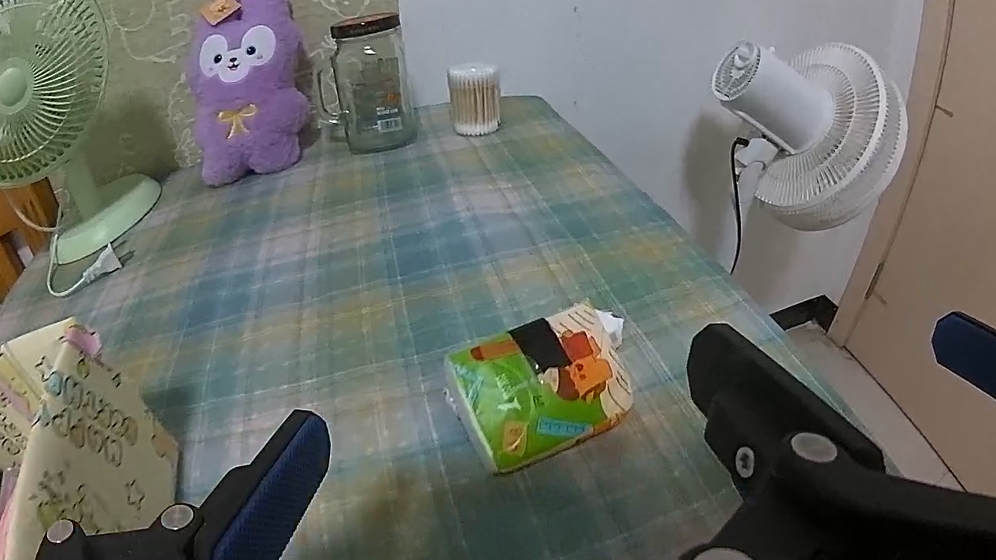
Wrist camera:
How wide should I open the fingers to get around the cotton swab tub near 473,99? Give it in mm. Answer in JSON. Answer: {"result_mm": 55}
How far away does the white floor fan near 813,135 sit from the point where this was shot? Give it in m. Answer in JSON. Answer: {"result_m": 0.546}
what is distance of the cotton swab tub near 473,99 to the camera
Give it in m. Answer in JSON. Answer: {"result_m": 0.484}
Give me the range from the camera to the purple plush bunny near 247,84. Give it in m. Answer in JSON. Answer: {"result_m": 0.412}
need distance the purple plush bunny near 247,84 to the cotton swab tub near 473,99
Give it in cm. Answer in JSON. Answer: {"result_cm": 24.3}
